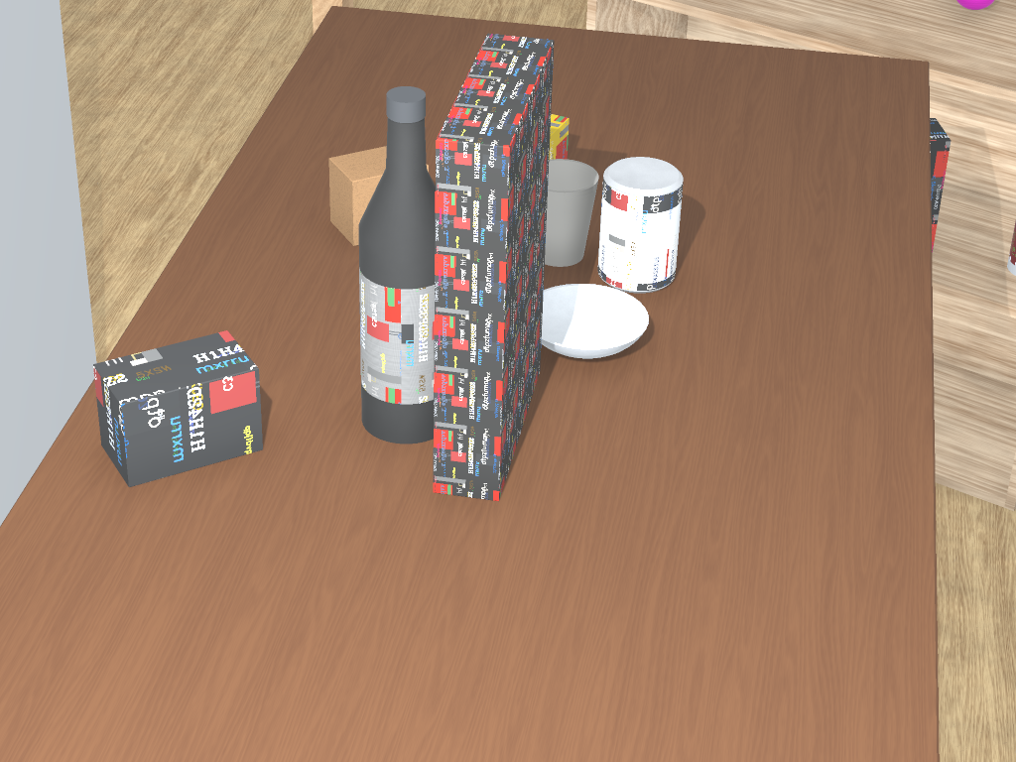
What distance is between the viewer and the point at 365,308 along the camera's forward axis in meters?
1.605

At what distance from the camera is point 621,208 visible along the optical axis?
1.827 m

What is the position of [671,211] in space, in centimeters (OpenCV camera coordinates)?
(15.1, -15.6, 183.3)

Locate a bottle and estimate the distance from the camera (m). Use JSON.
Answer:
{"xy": [399, 282], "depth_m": 1.571}

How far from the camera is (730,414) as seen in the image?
1.707m

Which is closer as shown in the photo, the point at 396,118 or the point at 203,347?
the point at 396,118

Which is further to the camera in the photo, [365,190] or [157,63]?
[157,63]

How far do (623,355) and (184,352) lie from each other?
0.403 m

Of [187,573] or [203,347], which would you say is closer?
[187,573]

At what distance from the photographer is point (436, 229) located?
57.78 inches

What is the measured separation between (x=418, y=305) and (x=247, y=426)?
176 mm

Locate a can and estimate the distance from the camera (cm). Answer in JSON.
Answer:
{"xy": [640, 224], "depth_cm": 182.9}

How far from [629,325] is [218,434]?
15.95 inches

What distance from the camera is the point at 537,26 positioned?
2.396 metres

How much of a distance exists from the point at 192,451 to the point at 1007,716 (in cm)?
139.4

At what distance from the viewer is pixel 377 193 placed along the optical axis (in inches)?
61.47

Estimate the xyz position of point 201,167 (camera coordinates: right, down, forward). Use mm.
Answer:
(-591, -413, 3832)

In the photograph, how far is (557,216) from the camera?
1.874 meters

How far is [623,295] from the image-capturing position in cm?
181.9
